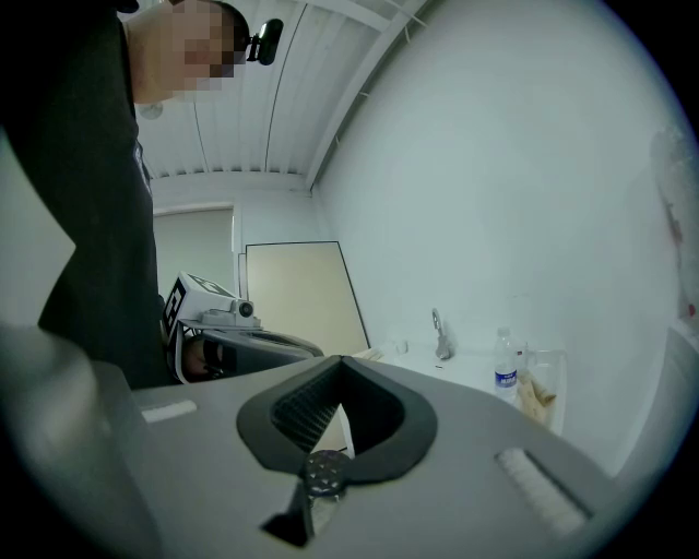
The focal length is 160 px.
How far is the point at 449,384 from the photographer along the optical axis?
0.205ft

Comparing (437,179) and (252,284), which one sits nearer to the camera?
(437,179)

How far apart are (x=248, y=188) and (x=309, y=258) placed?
1284 millimetres

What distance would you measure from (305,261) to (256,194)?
1.181 metres

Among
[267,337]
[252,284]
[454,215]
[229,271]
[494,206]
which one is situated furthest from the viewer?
[229,271]

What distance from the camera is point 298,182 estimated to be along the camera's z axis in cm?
198.9

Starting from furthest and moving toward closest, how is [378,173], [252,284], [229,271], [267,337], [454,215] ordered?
[229,271] > [252,284] > [378,173] > [454,215] > [267,337]

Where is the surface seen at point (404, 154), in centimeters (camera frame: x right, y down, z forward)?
(34.2, -73.1, 83.2)

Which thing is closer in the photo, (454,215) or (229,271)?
(454,215)

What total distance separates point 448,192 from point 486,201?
7.49 inches

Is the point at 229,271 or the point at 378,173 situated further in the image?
the point at 229,271

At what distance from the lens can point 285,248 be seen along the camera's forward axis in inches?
57.33

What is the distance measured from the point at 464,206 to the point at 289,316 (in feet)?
4.322

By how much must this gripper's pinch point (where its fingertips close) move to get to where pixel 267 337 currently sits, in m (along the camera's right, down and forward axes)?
(-0.078, 0.012, 0.050)

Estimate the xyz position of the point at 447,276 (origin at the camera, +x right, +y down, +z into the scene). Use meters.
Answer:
(0.479, 0.004, 0.724)

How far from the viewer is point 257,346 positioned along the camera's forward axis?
107mm

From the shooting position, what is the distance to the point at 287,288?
1.321 meters

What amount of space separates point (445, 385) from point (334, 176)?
1925mm

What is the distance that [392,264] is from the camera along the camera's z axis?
1.051 metres

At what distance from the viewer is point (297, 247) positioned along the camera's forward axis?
1.507 metres

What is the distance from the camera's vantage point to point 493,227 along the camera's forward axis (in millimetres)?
514

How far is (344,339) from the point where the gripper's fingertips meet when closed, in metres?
1.321

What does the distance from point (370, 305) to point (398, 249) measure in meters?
0.525

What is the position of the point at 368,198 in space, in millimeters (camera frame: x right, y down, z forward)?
(159, -595, 1186)

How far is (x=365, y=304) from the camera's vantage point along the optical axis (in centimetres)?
137.9

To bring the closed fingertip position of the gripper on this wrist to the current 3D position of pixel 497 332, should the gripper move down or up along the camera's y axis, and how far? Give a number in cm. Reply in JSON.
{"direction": "down", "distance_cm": 17.9}

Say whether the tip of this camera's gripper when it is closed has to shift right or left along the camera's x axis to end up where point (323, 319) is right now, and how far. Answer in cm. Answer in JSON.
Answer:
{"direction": "left", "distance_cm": 19.3}
